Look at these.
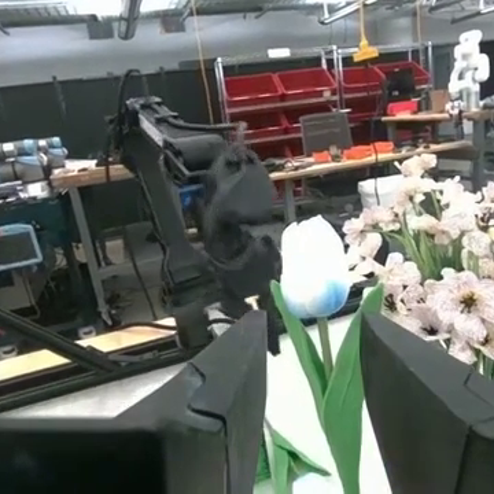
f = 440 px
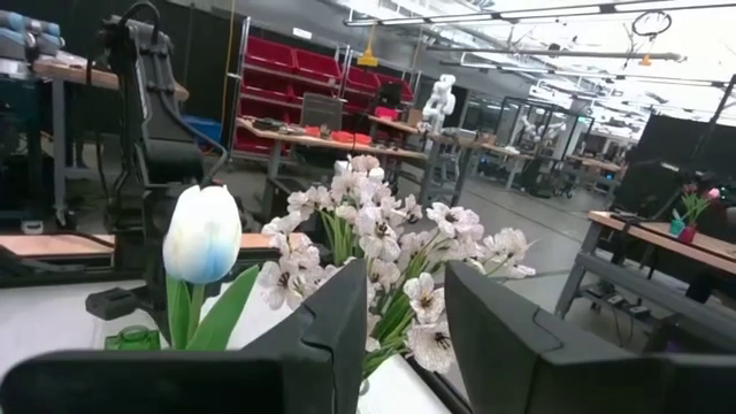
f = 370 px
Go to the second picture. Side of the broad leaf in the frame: left.
